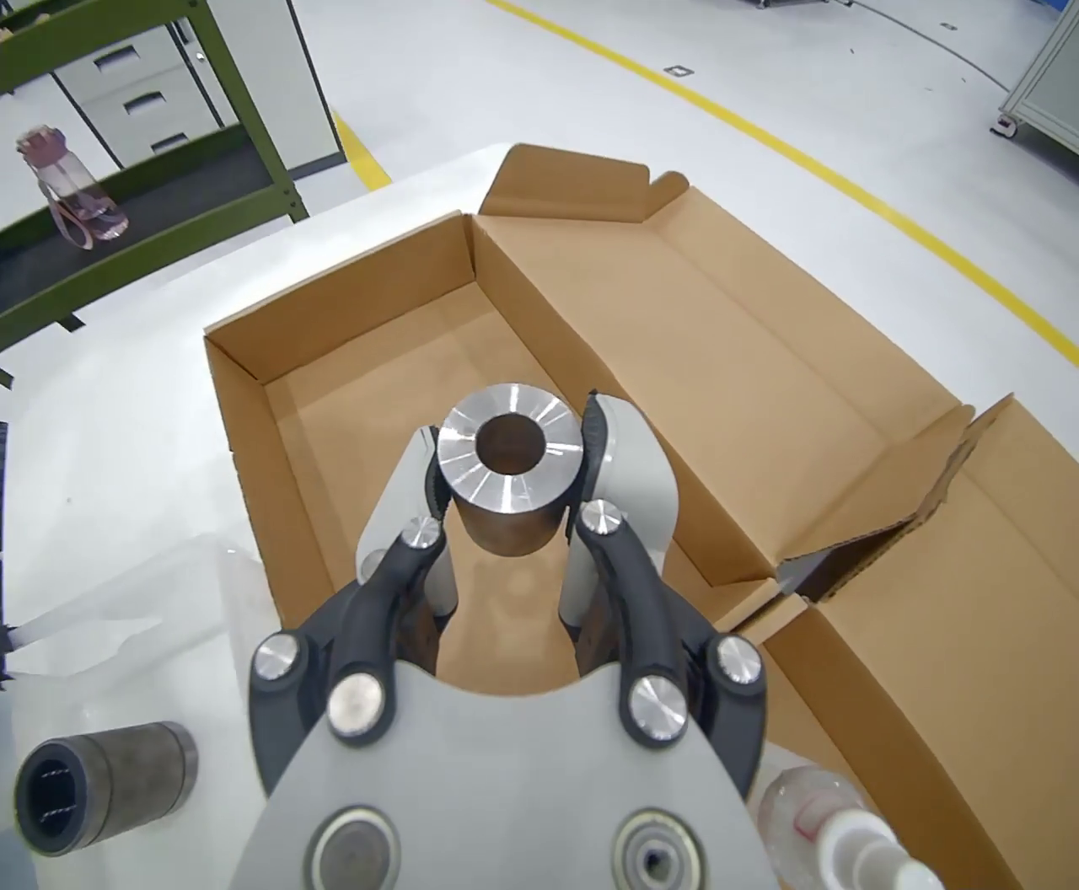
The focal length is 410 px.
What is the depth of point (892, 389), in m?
0.299
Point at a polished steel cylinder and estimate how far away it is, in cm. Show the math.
Pixel: (492, 431)
Edge pixels: (452, 494), (580, 439)
Apparent span = sqrt((580 - 452)**2 + (494 - 439)**2) = 139 px
True span ~ 3.7 cm
Distance = focal length * true span / apparent span = 410 * 3.7 / 139 = 10.9 cm
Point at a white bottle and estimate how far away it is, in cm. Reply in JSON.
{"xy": [822, 839], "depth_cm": 10.2}
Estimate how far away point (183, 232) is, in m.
0.683
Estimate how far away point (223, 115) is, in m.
1.361
